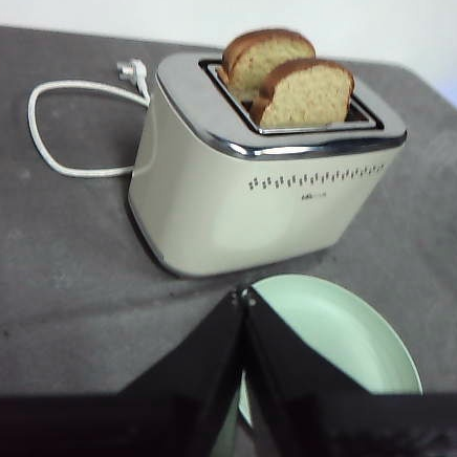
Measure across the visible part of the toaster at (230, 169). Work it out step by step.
True size ≈ 24.8 cm
Endpoints: (136, 155), (370, 191)
Apparent size = √((370 − 136)² + (191 − 155)²) = 237 px
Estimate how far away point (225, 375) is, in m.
0.10
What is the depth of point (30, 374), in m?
0.38
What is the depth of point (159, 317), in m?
0.45
